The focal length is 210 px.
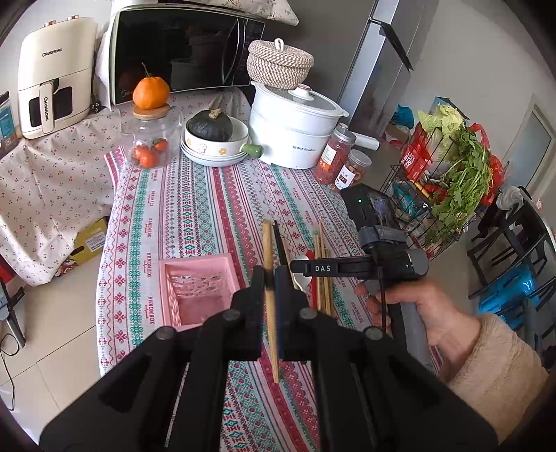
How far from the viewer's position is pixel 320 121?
424mm

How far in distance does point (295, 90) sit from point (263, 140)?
15.7 centimetres

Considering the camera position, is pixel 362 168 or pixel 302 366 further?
pixel 362 168

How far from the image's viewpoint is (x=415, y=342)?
6.03 inches

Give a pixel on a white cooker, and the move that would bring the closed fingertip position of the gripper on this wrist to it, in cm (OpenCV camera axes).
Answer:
(295,136), offset (6.0, -21.9, 32.0)

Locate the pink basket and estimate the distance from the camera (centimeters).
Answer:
(198, 291), 25.4 centimeters

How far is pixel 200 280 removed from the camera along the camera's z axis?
0.770ft

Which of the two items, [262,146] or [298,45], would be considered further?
[298,45]

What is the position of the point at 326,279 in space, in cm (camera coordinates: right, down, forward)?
(9.6, 10.0, 33.2)

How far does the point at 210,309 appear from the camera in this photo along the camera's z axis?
26.1cm

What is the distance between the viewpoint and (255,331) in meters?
0.075

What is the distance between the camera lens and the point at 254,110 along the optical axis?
1.551ft

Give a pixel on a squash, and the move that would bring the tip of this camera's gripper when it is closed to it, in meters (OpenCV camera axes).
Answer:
(215, 139), offset (-0.112, -0.202, 0.290)

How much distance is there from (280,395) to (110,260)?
1.016 feet

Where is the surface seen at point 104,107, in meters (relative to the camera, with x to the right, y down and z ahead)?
(-0.441, -0.299, 0.387)

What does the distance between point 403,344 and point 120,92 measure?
2.190ft

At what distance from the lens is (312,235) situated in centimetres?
40.8

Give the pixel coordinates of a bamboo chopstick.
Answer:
(269, 298)

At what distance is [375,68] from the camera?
1.628 feet

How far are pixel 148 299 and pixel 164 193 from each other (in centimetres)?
21.1

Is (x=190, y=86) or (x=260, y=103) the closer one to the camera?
(x=260, y=103)
